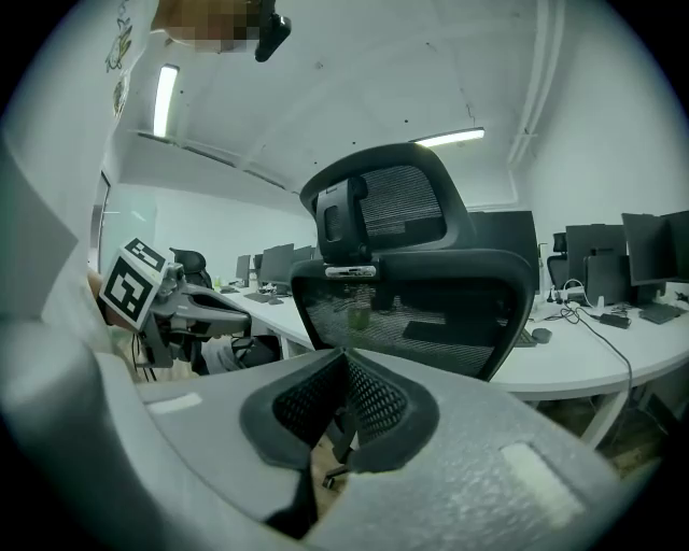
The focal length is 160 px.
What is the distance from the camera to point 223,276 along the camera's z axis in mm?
2517

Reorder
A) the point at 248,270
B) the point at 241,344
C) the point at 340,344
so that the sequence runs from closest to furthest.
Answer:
the point at 340,344 → the point at 241,344 → the point at 248,270

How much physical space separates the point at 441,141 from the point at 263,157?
3132 mm

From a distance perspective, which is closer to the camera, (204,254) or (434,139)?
(434,139)

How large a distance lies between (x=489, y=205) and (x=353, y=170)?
131.33 inches

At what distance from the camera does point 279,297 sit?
120.6 centimetres

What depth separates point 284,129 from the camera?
2.065 metres

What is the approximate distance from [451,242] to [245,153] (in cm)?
374.6

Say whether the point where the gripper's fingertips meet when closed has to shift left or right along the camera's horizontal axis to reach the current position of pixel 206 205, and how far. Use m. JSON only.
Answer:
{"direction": "left", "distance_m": 2.424}

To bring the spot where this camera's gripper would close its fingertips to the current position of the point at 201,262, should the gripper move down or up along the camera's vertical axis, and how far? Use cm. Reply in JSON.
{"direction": "up", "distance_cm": 11.9}

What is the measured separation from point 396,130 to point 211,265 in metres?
3.845

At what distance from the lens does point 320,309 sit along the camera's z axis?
38.5 cm

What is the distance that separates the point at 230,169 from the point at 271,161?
2.775ft

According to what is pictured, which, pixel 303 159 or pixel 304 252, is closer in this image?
pixel 304 252

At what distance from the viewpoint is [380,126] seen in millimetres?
2058

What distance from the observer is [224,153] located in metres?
2.220

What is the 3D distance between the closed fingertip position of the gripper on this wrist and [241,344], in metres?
0.802

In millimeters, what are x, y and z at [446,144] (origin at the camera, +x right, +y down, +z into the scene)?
(1844, -2301, 2220)

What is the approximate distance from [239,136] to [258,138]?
0.345 metres

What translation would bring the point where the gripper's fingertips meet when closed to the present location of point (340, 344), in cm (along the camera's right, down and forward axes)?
(-0.2, 13.0, 28.0)

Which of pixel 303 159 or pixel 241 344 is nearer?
pixel 241 344

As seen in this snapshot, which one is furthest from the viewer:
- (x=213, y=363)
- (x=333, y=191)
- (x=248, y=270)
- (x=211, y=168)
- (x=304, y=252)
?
(x=211, y=168)

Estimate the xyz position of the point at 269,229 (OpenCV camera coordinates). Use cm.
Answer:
(-163.6, -92.2, 333.9)

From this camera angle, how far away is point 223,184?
2.473 metres

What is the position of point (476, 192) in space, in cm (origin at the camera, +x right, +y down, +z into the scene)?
(237.0, -143.1, 228.2)

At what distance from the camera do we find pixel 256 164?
280.0 cm

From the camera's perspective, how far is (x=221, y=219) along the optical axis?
98.18 inches
